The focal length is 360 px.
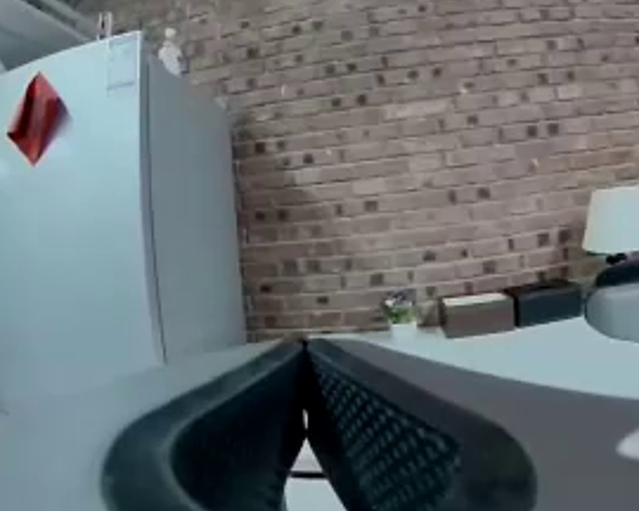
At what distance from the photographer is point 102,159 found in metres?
0.588

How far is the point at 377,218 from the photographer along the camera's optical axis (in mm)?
1150

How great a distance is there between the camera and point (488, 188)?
3.583 feet

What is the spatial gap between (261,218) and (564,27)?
1293 mm

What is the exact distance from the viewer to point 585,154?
103.5 cm

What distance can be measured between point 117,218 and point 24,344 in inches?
15.61

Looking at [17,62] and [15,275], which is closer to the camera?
[15,275]

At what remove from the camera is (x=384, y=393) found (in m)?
0.084

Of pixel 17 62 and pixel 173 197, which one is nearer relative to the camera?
pixel 173 197

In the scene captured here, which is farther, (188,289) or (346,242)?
(346,242)

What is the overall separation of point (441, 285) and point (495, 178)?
38.7cm

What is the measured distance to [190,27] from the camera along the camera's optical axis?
1.147 metres

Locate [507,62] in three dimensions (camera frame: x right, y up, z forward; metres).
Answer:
(0.655, 0.625, 1.024)

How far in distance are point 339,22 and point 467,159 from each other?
0.652 meters

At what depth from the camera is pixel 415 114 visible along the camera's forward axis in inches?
42.90

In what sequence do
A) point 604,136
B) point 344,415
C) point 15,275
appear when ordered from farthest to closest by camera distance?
point 604,136, point 15,275, point 344,415

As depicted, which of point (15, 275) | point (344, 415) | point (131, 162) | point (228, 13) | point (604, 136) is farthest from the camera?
point (228, 13)

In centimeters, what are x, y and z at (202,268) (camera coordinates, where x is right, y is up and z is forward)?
(-28.8, -3.8, 87.3)

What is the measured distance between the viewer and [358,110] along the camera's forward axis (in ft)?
3.643

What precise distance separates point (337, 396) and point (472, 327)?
103.2 cm

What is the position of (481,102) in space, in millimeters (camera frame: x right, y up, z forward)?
(546, 484, 1057)

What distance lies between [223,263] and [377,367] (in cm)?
96.8

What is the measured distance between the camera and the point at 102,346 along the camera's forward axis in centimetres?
63.7
